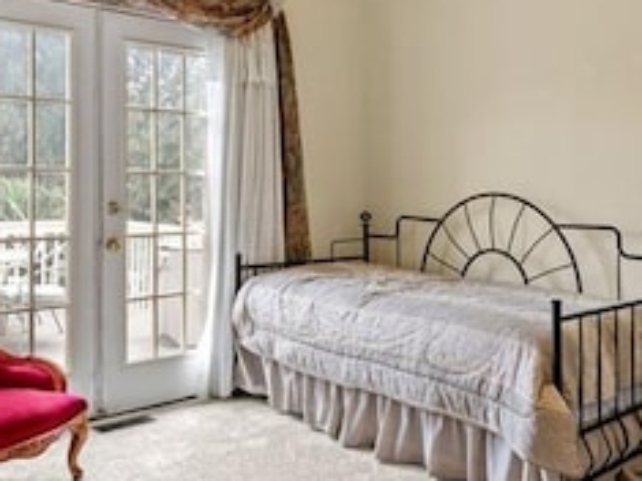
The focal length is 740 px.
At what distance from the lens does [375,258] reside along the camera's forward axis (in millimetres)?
4944

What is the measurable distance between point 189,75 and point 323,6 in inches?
43.2

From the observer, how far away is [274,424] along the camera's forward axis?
150 inches

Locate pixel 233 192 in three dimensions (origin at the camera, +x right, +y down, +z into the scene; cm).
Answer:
(-49, -29, 423)

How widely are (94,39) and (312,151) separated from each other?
4.99ft

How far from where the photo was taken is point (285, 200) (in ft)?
14.7

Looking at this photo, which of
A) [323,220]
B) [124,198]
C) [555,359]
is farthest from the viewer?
[323,220]

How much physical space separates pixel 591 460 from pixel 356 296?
4.16ft

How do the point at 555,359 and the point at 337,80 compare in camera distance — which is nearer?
the point at 555,359

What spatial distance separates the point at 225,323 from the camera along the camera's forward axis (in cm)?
426

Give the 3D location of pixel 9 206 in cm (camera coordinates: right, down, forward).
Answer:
(-147, -17, 357)

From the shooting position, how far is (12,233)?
359 centimetres

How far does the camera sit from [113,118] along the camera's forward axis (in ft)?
12.6

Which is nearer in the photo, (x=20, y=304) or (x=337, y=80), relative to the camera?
(x=20, y=304)

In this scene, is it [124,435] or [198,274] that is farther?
[198,274]

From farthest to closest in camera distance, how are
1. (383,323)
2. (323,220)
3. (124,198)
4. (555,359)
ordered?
(323,220)
(124,198)
(383,323)
(555,359)

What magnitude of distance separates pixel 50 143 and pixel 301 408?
185 cm

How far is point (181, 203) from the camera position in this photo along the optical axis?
4206 millimetres

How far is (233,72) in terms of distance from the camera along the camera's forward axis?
4197 millimetres

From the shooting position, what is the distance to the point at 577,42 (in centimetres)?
374

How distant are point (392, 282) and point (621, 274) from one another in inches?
45.4

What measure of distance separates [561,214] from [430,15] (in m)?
1.55

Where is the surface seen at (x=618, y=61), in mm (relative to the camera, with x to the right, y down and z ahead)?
(1497, -901, 3554)
